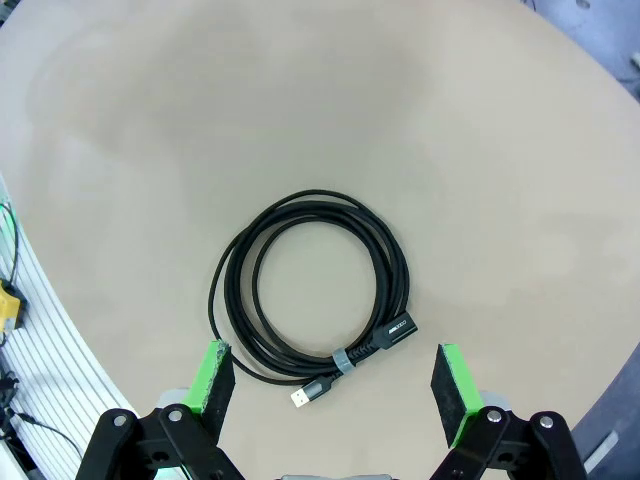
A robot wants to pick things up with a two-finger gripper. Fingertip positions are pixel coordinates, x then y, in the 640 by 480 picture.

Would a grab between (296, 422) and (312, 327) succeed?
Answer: Yes

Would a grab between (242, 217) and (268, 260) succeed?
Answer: Yes

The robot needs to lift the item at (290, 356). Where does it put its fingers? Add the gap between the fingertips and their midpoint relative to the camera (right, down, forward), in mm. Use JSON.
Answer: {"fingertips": [[323, 323], [375, 385]], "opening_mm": 66, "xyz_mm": [23, 86, 281]}

